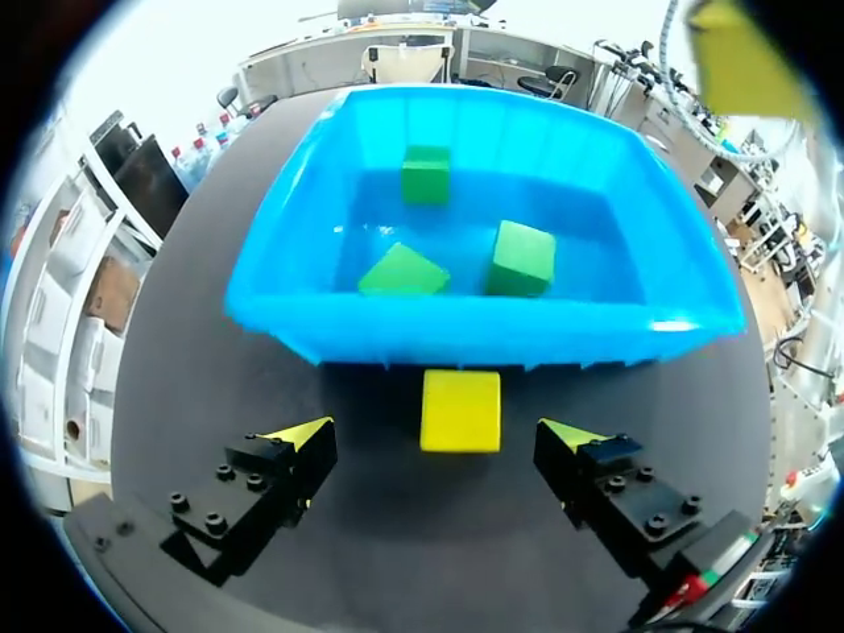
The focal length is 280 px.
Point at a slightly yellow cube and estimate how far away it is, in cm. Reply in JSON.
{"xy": [462, 401], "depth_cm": 10.2}
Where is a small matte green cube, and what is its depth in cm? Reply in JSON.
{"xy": [426, 168], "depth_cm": 14.5}
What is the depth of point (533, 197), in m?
0.183
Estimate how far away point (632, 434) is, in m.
0.123
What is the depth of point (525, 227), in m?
0.130
